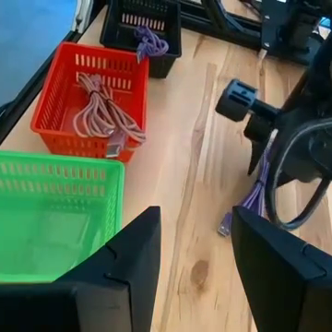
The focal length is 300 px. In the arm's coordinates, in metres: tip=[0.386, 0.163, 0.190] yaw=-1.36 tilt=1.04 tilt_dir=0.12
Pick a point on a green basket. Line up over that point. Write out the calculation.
Green basket: at (9, 217)
Where the gripper would land: (148, 327)
Offset right in the image ≈ -0.143 m
Offset up in the image ≈ 0.091 m
Image right, in the arm's axes = (cos(yaw), sin(yaw)) = (cos(-1.36), sin(-1.36)) = (0.209, -0.978)
Image up, in the arm's axes = (-sin(yaw), cos(yaw)) = (0.978, 0.209)
Move = offset right × image right + offset up × image up = -0.143 × (0.209, -0.978) + 0.091 × (0.978, 0.209) = (0.059, 0.159) m
New position = tip + move = (0.386, 0.163) + (0.059, 0.159) = (0.445, 0.322) m
Distance to move = √(0.059² + 0.159²) = 0.170 m
Already lined up (within 0.02 m)? 0.170 ≥ 0.02, so no
